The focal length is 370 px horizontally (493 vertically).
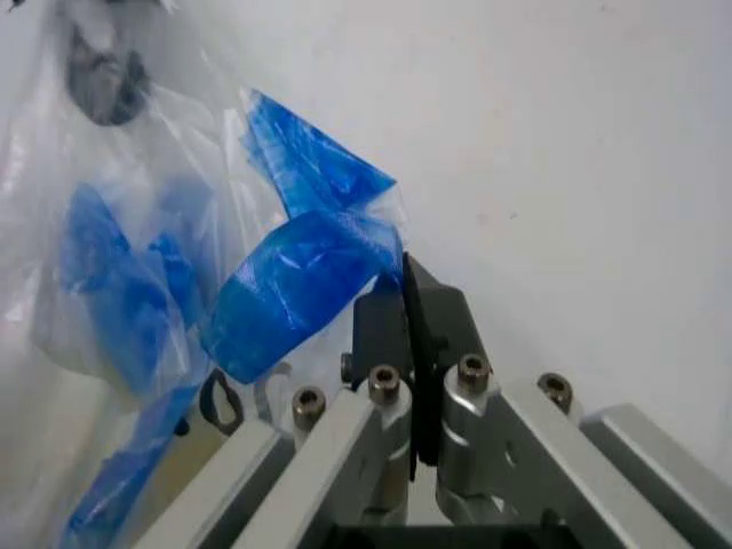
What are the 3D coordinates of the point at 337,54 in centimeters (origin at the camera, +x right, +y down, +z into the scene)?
(-1.4, -9.8, 21.8)

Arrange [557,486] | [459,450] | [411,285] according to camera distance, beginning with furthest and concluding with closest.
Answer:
[411,285] → [459,450] → [557,486]

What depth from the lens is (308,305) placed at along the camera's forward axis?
125 millimetres

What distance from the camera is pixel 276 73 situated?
0.22 meters

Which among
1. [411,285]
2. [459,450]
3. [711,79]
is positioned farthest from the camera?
[711,79]

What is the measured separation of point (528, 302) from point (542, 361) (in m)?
0.03

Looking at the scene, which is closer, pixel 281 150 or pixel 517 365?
pixel 281 150

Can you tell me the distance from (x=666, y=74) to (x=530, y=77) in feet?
0.25

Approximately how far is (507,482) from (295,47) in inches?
8.13

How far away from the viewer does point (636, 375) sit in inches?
9.28

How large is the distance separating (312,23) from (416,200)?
0.325 feet

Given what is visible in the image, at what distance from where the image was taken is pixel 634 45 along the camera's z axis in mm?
208

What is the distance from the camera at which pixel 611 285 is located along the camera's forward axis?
0.23 meters

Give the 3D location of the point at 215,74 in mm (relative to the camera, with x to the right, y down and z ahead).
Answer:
(-87, -90, 220)

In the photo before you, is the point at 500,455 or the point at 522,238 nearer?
the point at 500,455

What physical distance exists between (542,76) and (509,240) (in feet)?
0.24

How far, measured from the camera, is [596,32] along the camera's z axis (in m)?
0.21

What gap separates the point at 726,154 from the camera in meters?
0.21

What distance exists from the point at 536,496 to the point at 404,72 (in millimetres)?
191

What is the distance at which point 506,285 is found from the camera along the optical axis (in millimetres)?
232

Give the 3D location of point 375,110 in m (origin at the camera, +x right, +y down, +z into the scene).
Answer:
(0.008, -0.075, 0.221)

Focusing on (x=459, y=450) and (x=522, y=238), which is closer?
(x=459, y=450)

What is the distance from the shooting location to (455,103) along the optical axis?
0.716ft
